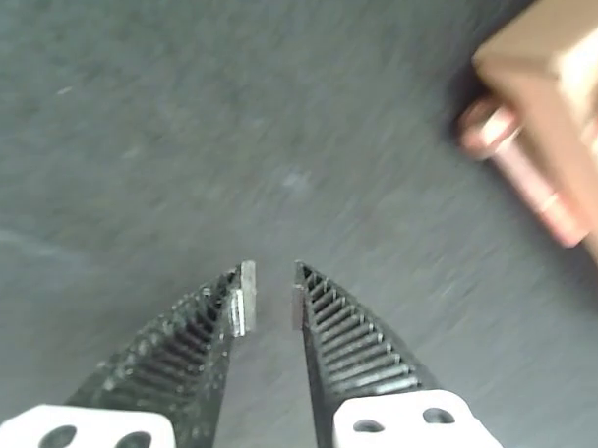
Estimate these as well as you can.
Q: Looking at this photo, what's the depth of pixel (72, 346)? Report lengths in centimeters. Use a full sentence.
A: Pixel (72, 346) appears at a camera distance of 14.9 cm.
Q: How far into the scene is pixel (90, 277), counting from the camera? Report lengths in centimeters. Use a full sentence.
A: Looking through the camera, pixel (90, 277) is about 13.9 cm away.
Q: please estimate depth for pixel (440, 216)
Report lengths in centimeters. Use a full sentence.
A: Measured from the camera, pixel (440, 216) is 14.5 cm away.
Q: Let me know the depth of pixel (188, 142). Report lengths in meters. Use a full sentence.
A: From the lens, pixel (188, 142) is about 0.125 m away.
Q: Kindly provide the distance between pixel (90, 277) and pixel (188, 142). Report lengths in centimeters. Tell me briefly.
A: Straight-line distance, pixel (90, 277) to pixel (188, 142): 5.4 cm.
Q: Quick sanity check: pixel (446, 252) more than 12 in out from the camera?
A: No
